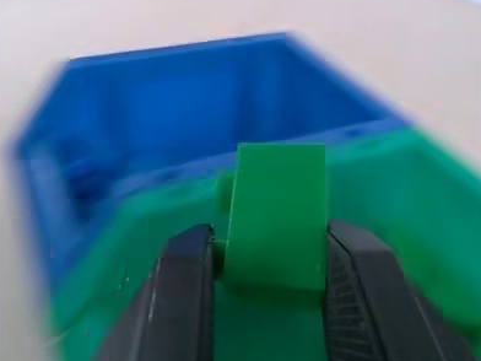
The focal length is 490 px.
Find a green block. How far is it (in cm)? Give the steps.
Pixel: (274, 219)
Endpoints: (229, 215), (326, 221)
Size in the image = √((326 - 229)² + (221 - 215)²) = 97 px
True size ≈ 1.9 cm
Depth = focal length · true size / size in the image = 490 · 1.9 / 97 = 9.6 cm
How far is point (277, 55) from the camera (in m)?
0.305
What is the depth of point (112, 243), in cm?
16.7
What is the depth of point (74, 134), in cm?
26.9
